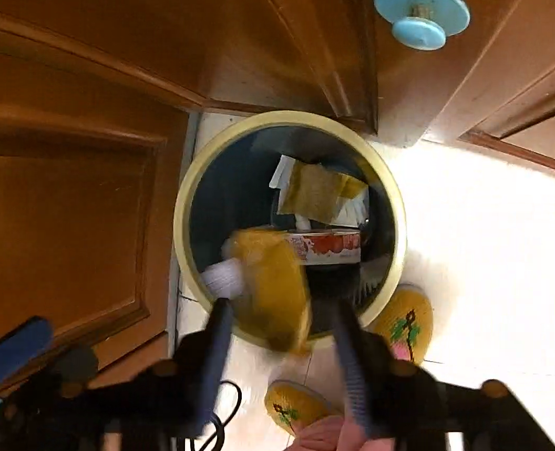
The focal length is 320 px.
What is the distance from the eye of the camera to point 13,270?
10.10 inches

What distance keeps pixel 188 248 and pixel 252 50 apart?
22.1 centimetres

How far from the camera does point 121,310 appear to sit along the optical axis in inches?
17.58

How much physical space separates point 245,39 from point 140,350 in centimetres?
51.5

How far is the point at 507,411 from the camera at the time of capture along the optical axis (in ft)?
0.19

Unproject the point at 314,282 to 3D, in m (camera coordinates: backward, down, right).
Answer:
(-0.495, 0.089, 0.057)

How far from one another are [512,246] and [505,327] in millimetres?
149

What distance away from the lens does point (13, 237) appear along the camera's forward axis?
0.832ft

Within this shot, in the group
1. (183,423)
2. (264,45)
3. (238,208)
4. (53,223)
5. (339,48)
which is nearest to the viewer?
(183,423)

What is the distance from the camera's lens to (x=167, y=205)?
0.53m

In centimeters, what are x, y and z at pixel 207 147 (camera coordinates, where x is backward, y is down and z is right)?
(-32.3, -8.1, -7.3)

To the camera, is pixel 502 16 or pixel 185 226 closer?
pixel 502 16

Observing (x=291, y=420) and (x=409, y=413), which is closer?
(x=409, y=413)

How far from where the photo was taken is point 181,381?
75 millimetres

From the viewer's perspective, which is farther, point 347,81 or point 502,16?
point 347,81

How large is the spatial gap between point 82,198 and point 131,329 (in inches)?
9.50

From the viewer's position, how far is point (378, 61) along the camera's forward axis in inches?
6.24

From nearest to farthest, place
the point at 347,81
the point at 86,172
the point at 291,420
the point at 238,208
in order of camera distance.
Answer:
the point at 347,81, the point at 86,172, the point at 238,208, the point at 291,420

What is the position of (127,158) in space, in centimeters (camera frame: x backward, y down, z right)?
(-41.1, -9.3, -21.0)

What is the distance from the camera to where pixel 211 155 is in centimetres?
32.9

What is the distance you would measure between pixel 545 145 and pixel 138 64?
0.44 metres

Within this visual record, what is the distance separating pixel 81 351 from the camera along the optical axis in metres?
0.12

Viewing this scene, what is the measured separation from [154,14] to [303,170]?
1.122ft
